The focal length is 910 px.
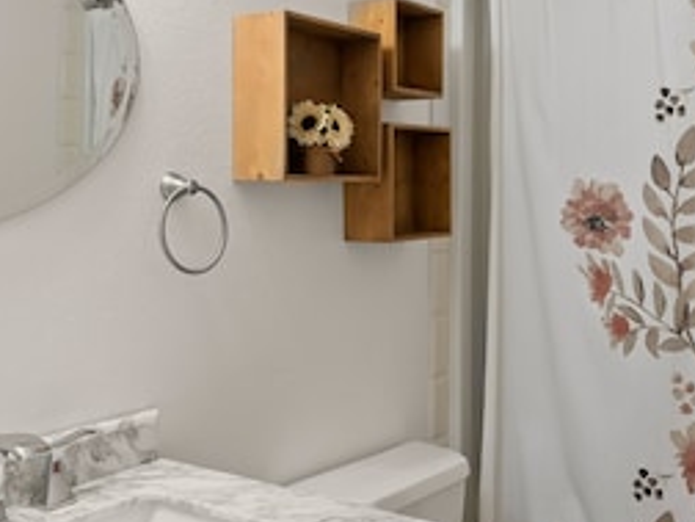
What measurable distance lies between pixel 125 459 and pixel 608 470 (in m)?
1.15

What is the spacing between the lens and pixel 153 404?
158 centimetres

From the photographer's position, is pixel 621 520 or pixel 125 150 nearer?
pixel 125 150

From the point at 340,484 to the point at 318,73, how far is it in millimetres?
826

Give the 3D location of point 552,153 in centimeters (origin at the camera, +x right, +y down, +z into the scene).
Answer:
(50, -26, 215)

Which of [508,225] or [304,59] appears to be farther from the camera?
[508,225]

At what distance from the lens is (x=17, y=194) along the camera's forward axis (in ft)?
4.45

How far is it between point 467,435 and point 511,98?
35.1 inches

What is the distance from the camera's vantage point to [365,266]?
79.9 inches

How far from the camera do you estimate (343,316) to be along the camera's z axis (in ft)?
6.51

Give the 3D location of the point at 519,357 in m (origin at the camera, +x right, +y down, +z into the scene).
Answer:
(0.43, 0.23, 2.24)

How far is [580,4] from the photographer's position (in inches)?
82.0

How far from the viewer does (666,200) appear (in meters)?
1.99

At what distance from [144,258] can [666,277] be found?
1.14m

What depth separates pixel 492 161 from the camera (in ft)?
7.42

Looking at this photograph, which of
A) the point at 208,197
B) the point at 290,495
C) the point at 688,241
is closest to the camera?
the point at 290,495

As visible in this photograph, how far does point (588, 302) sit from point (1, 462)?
1.33 metres

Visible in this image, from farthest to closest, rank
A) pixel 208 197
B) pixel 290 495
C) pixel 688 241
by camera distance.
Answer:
pixel 688 241
pixel 208 197
pixel 290 495

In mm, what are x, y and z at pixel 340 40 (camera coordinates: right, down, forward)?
(-12, -467, 1883)

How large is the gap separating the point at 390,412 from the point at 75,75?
42.8 inches

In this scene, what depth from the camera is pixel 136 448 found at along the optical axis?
4.97ft

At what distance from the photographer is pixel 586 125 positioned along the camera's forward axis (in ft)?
6.87

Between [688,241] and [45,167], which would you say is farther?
[688,241]
